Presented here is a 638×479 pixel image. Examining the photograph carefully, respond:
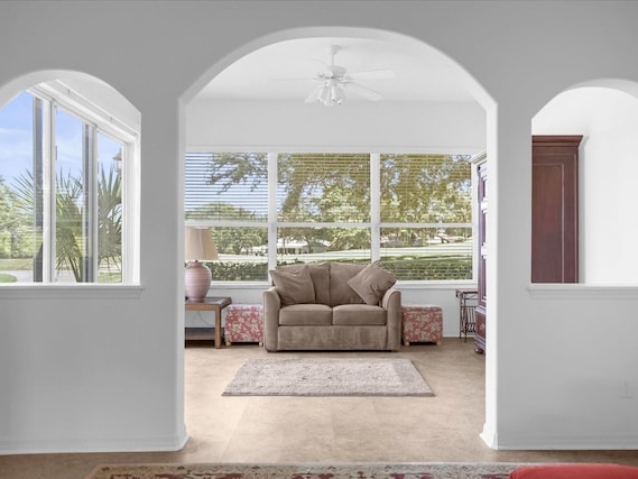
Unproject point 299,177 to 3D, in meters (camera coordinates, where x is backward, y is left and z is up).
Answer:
(-7.65, 0.24, 0.79)

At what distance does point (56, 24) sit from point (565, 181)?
4.46 meters

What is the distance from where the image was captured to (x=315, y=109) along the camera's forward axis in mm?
7537

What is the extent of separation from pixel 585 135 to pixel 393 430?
11.4ft

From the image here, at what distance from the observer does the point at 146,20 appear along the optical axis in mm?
3536

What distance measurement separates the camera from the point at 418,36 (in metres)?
3.55

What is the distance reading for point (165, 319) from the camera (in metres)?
3.50

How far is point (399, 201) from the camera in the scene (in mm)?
7723

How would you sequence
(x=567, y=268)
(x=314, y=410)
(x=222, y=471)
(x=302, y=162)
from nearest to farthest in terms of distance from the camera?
1. (x=222, y=471)
2. (x=314, y=410)
3. (x=567, y=268)
4. (x=302, y=162)

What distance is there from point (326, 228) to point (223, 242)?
1.34 m

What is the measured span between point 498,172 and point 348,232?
4.25 m

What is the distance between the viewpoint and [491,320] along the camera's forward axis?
3591 millimetres

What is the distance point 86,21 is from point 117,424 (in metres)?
2.35

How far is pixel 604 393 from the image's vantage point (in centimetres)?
352

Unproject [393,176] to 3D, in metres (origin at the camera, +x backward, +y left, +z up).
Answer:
(-7.69, -0.95, 0.81)

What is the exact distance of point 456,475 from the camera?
309 cm

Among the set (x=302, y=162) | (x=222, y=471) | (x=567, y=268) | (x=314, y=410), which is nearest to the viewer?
(x=222, y=471)

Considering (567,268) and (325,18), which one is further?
(567,268)

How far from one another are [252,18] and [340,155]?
13.5ft

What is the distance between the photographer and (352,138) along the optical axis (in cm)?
754

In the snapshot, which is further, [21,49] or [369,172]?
[369,172]

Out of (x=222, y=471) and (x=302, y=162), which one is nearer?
(x=222, y=471)

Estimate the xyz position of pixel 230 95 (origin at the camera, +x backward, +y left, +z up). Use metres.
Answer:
(-7.35, 1.08, 1.76)
